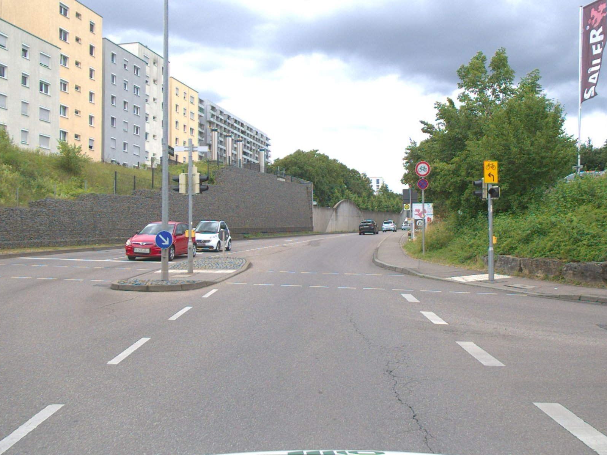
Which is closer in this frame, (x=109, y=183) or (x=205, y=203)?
(x=109, y=183)

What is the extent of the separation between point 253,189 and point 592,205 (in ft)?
142

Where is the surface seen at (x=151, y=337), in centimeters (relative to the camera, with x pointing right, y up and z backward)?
(-200, -139, -810)

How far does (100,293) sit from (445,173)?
17.6m

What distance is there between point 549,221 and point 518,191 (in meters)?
3.18

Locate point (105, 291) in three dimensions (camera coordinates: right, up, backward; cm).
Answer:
(-424, -129, -1309)

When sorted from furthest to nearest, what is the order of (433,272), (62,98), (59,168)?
(62,98), (59,168), (433,272)

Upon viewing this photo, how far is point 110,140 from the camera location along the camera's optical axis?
7777 cm

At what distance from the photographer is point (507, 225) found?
67.5 ft

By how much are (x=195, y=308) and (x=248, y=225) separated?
4661 cm

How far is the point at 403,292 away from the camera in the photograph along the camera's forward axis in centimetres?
1411

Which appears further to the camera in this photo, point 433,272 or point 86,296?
point 433,272

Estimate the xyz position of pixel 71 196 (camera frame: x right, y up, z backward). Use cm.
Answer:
(-1276, 160, -3374)

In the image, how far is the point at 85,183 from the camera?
1446 inches

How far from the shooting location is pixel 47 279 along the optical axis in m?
15.3

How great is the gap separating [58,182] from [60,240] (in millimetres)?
5998

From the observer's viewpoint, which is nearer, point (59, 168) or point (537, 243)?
point (537, 243)

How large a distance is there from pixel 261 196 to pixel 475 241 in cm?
4072

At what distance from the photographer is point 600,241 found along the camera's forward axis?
1730 centimetres

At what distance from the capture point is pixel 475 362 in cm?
705

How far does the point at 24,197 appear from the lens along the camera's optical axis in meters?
31.3

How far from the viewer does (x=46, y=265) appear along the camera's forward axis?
19.7 meters

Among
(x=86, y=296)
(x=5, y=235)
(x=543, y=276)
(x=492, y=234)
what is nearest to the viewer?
(x=86, y=296)
